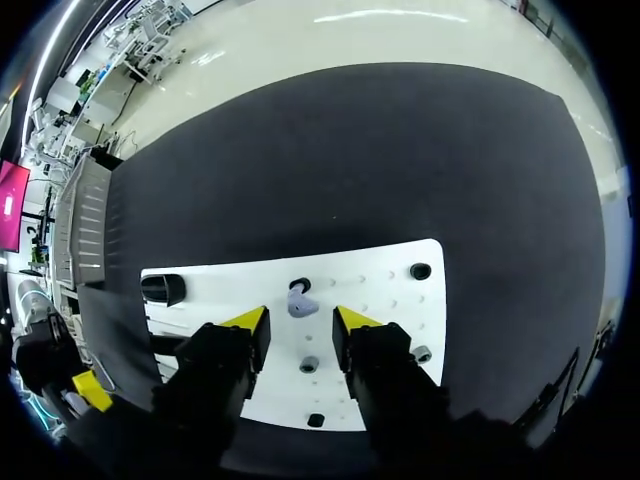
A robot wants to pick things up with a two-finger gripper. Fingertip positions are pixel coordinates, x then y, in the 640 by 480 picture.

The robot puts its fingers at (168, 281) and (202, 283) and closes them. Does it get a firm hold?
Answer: Yes

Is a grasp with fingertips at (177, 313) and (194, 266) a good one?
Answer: Yes

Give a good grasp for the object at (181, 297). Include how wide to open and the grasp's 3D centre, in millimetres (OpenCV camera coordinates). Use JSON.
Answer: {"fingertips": [[164, 285], [209, 287]], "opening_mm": 63, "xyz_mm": [-109, 47, 160]}

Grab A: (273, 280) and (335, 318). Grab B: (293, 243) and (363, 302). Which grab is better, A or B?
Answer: A

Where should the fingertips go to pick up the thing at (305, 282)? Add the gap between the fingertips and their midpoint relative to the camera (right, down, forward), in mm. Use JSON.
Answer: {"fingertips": [[264, 281], [352, 313]], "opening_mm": 63, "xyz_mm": [-1, 42, 134]}

